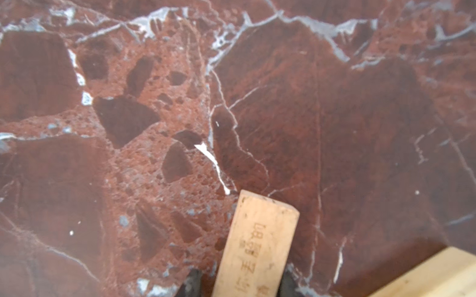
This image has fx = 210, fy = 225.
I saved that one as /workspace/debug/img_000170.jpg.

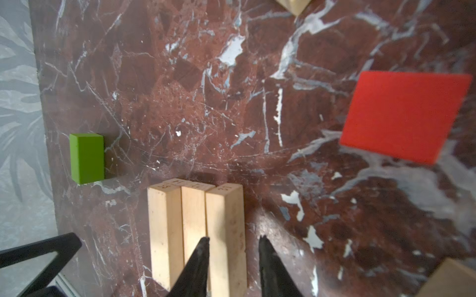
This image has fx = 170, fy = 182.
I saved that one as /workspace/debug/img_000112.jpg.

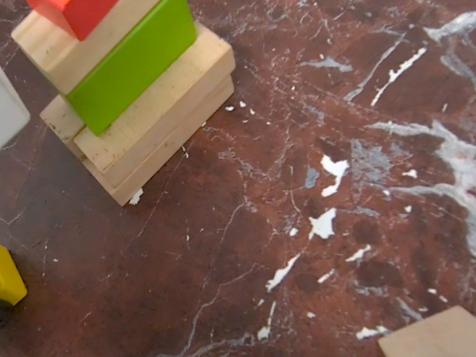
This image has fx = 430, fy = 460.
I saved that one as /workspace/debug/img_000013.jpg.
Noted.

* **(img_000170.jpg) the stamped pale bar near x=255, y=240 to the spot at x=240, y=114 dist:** 5.3 cm
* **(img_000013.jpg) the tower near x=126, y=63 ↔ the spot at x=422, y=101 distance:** 12.3 cm
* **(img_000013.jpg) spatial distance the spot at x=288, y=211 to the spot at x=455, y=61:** 9.1 cm
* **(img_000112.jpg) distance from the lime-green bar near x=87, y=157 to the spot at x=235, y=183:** 22.2 cm
